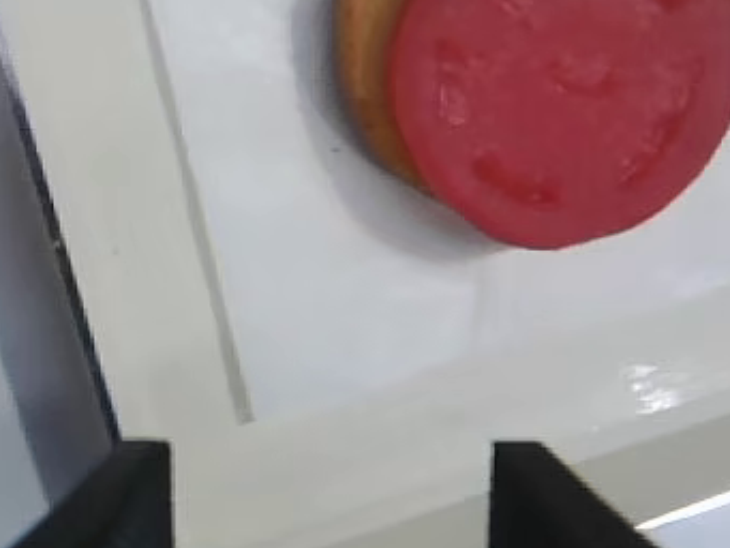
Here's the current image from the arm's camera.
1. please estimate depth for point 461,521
approx. 28 cm
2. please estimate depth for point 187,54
approx. 24 cm
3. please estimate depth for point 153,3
approx. 23 cm
